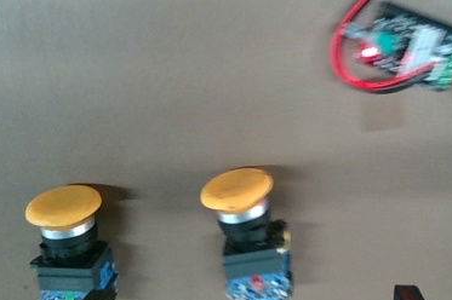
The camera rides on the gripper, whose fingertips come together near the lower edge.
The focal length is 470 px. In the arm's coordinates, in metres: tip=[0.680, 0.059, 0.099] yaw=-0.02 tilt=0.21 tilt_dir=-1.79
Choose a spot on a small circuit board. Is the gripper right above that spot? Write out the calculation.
Small circuit board: at (411, 48)
Going straight down, the gripper lands at: (277, 169)
Gap right in the image ≈ 0.073 m
Gap up in the image ≈ 0.070 m
Image right, in the arm's axes = (cos(yaw), sin(yaw)) = (cos(-0.02), sin(-0.02)) = (1.000, -0.020)
Image up, in the arm's axes = (-sin(yaw), cos(yaw)) = (0.020, 1.000)
Move = gap right × image right + gap up × image up = 0.073 × (1.000, -0.020) + 0.070 × (0.020, 1.000) = (0.074, 0.069) m
Goal = tip + move = (0.680, 0.059) + (0.074, 0.069) = (0.754, 0.128) m
Distance to move = √(0.074² + 0.069²) = 0.101 m
Lined up (within 0.02 m)? 0.101 ≥ 0.02, so no
